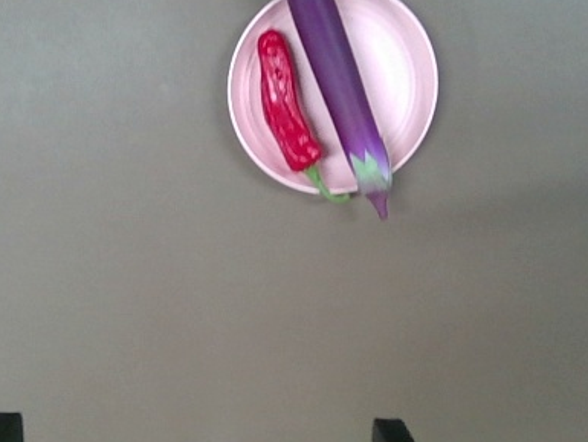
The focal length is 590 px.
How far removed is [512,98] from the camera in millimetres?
602

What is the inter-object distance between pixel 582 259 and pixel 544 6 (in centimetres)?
25.7

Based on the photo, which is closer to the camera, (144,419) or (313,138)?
(313,138)

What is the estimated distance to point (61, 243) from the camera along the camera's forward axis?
2.051ft

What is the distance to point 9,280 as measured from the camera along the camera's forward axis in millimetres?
633

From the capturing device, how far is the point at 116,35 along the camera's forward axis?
57.6cm

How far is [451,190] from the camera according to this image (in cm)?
62.2

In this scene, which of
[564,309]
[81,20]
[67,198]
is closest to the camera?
[81,20]

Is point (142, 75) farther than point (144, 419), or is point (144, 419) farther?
point (144, 419)

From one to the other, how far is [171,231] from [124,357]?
0.160m

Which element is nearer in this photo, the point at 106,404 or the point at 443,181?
the point at 443,181

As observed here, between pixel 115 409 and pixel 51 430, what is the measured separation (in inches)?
3.41

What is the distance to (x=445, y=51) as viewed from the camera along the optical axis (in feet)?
1.936

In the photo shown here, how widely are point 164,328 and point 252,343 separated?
0.101 meters

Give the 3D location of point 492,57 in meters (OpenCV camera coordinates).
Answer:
(0.190, -0.157, 0.592)

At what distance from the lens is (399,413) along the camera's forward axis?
682mm

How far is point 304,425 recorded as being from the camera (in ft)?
2.243

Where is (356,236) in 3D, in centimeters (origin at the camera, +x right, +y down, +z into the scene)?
(6.4, 1.6, 63.2)

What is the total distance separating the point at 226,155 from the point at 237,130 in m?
0.041

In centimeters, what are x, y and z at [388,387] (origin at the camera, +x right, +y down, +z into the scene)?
(10.5, 18.7, 67.4)

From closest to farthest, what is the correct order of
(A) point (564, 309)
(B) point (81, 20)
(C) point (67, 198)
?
1. (B) point (81, 20)
2. (C) point (67, 198)
3. (A) point (564, 309)

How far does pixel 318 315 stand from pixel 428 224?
15.2 centimetres

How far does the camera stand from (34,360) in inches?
25.87
